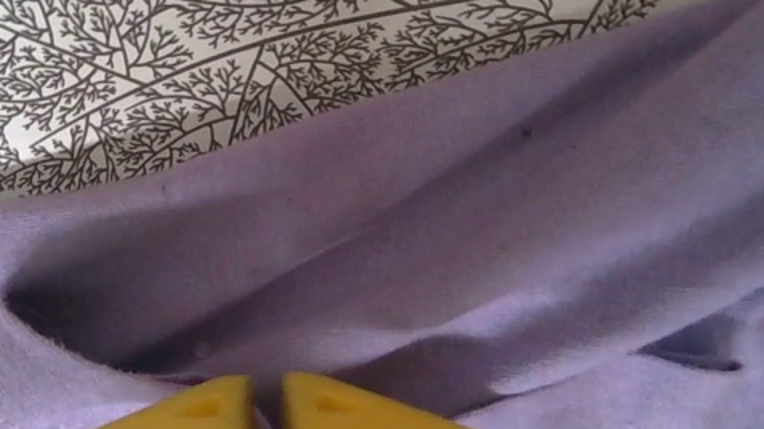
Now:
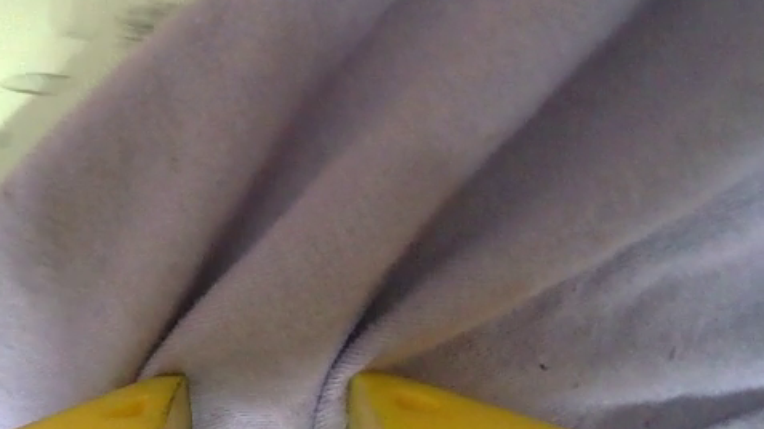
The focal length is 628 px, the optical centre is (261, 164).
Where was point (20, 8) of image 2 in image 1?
out of view
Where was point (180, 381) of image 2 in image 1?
on the gripper
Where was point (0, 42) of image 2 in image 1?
out of view
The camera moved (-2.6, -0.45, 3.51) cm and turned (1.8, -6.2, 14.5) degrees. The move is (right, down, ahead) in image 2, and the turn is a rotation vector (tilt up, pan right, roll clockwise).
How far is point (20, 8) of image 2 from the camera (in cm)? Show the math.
Same point in image 1: out of view, so can't triangulate
Depth by eye: about 8.8 cm
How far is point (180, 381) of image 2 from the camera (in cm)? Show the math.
Same point in image 1: it moves with the camera, so can't triangulate
Depth by eye: about 8.7 cm
